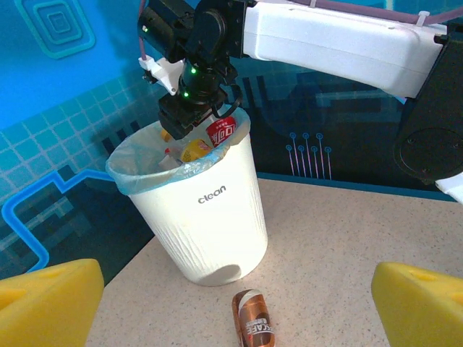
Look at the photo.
Operator: What's the fingertip-to-target distance if the target is the brown bottle located at (252, 324)? Give it in cm. Tell me briefly.
Robot: 39.6 cm.
Operator: how much to nudge the hand left or right for the red-labelled bottle located at (221, 131)
Give it in cm. Tell me briefly.
Robot: 2.8 cm to the left.
Operator: Looking down the gripper's axis, how far ahead of the tips is the red-labelled bottle located at (221, 131)? Give it in cm. Tell me briefly.
Robot: Close to 43.6 cm.
Operator: What's the along-axis gap between the gripper tips and the bin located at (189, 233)? Give it in cm. Tell me briefly.
Robot: Close to 31.4 cm.
Operator: Gripper needs to go left or right to reach the bin? Tell me briefly.
Robot: Left, no doubt.
